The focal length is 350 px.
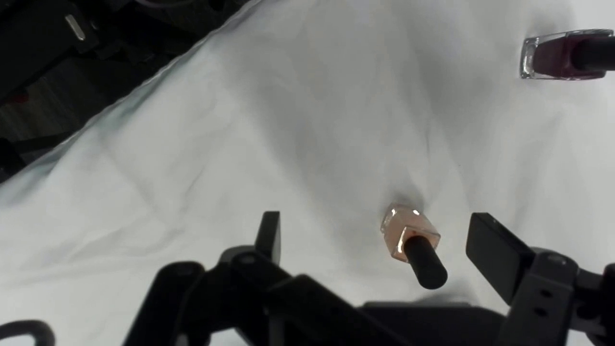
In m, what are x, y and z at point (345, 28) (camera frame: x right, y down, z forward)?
(0.024, -0.100, 0.239)

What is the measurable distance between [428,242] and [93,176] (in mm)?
253

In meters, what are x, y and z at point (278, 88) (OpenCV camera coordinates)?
(-0.022, -0.062, 0.252)

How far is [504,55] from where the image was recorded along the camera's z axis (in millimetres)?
241

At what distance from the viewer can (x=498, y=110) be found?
0.253m

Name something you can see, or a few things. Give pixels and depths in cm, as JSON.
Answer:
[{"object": "dark red bottle", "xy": [557, 57], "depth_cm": 21.4}, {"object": "pale pink nail polish bottle", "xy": [411, 230], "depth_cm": 24.3}]

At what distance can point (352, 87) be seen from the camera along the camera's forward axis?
251 mm

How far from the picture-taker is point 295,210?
0.280m

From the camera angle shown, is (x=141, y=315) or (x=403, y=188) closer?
(x=141, y=315)

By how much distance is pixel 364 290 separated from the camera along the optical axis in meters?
0.300

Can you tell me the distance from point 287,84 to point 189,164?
0.096m

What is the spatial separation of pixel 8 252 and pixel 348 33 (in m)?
0.322

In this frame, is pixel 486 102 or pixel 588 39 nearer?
pixel 588 39

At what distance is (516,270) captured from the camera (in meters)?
0.125

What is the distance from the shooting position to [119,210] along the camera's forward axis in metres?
0.281

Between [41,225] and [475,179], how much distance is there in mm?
345

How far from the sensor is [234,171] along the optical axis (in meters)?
0.271

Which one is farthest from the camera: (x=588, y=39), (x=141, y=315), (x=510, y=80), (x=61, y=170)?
(x=61, y=170)
